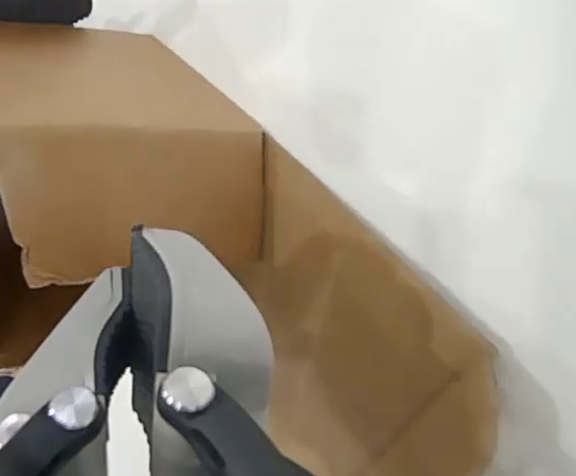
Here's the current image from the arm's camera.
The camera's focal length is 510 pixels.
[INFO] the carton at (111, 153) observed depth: 119 mm
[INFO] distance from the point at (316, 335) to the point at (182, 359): 49 mm
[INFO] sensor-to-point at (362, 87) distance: 121 mm
